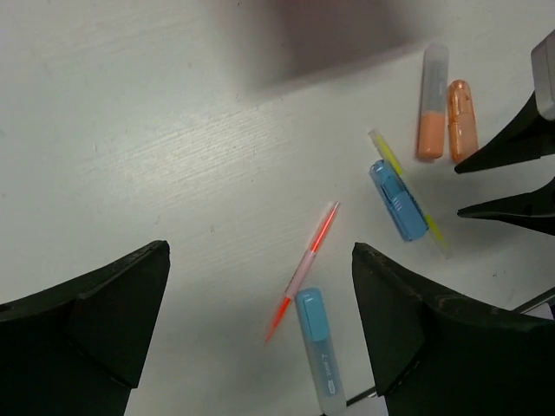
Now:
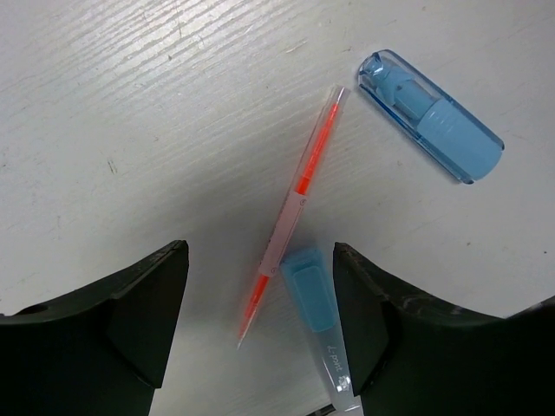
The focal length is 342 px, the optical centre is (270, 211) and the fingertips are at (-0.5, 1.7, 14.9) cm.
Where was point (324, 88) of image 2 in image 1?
[327, 202]
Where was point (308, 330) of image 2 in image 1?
[308, 341]
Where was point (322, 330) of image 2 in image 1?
[319, 340]
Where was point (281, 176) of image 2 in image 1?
[302, 243]
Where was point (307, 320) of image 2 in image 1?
[310, 331]
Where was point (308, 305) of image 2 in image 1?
[311, 320]
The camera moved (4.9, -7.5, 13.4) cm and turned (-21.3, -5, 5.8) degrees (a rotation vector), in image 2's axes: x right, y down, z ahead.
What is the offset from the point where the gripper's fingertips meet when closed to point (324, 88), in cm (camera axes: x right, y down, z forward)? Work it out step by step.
Match in image 1: (327, 202)
Lens distortion: small
Without the rotation = (327, 202) rotated by (21.3, 5, -5.8) degrees = (357, 57)
Parallax in x = 357 - 324 = 33 px
Pixels from centre = 357 - 270 = 87 px
Depth = (focal length · move right - pixels from centre · move ahead) / parallax = (342 · 4.9 - 87 · 13.4) / 33 = (1675.8 - 1165.8) / 33 = 510 / 33 = 15.5 cm
Right of the camera = (x - centre x) · depth / focal length = (324 - 270) · 15.5 / 342 = 2.4 cm
Down from the camera = (y - centre y) · depth / focal length = (88 - 211) · 15.5 / 342 = -5.6 cm
From the fingertips = (right, down, depth) - fingertips = (2.4, -5.6, 15.5) - (-0.5, 1.7, 14.9) = (2.9, -7.3, 0.6) cm
Between the fingers? no
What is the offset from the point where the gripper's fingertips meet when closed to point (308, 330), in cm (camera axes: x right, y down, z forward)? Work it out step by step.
Match in image 1: (308, 341)
Lens distortion: small
Without the rotation = (308, 341) rotated by (21.3, 5, -5.8) degrees = (342, 203)
Parallax in y = 203 - 330 = -127 px
Pixels from centre = 203 - 211 = -8 px
Depth = (focal length · move down - pixels from centre · move ahead) / parallax = (342 · (-7.5) - (-8) · 13.4) / (-127) = (-2565 - (-107.2)) / (-127) = -2457.8 / (-127) = 19.4 cm
Right of the camera = (x - centre x) · depth / focal length = (308 - 270) · 19.4 / 342 = 2.2 cm
Down from the camera = (y - centre y) · depth / focal length = (330 - 211) · 19.4 / 342 = 6.8 cm
From the fingertips = (right, down, depth) - fingertips = (2.2, 6.8, 19.4) - (-0.5, 1.7, 14.9) = (2.7, 5.1, 4.5) cm
Between the fingers? no
